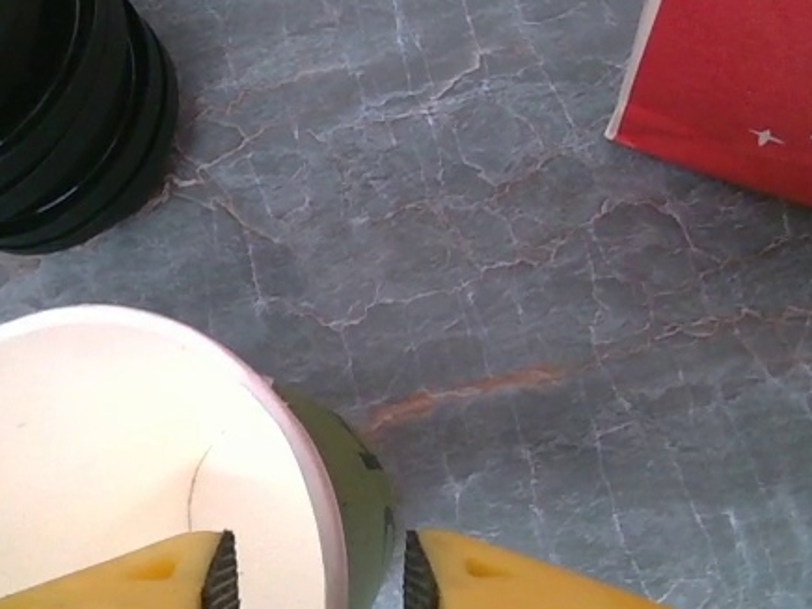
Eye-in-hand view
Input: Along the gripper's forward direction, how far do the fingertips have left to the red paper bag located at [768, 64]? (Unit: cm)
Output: 6.5
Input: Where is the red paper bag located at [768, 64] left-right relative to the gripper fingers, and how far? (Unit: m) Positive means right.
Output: +0.080
